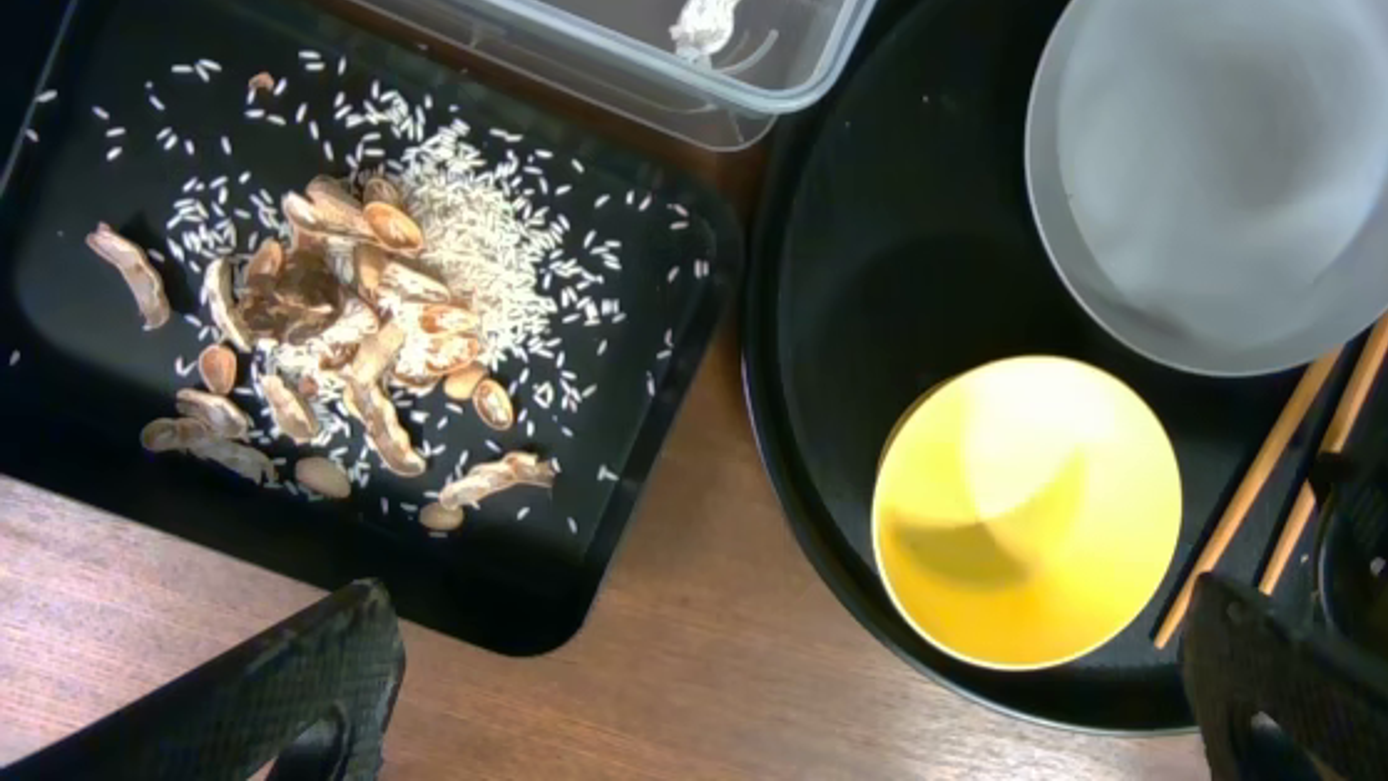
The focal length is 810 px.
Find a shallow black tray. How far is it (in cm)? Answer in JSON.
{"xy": [493, 583], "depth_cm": 32.4}
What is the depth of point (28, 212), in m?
0.293
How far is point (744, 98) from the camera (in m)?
0.221
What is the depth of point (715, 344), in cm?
32.8
